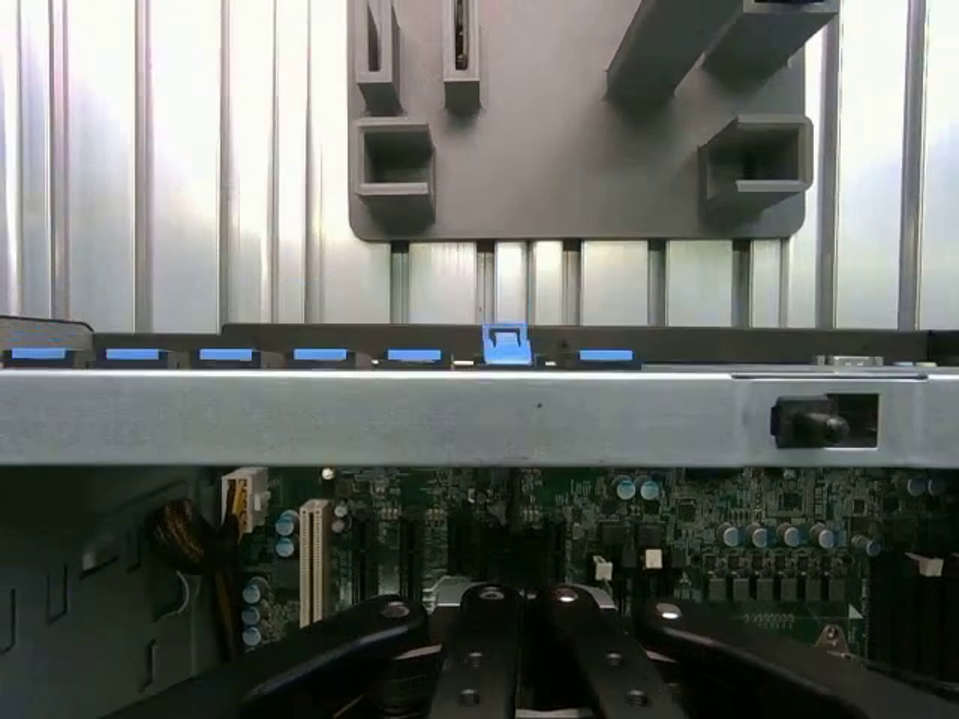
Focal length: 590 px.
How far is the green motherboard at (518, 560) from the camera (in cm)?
25.6
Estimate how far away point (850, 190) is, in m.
0.271
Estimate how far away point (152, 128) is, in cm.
26.5
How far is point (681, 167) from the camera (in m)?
0.267
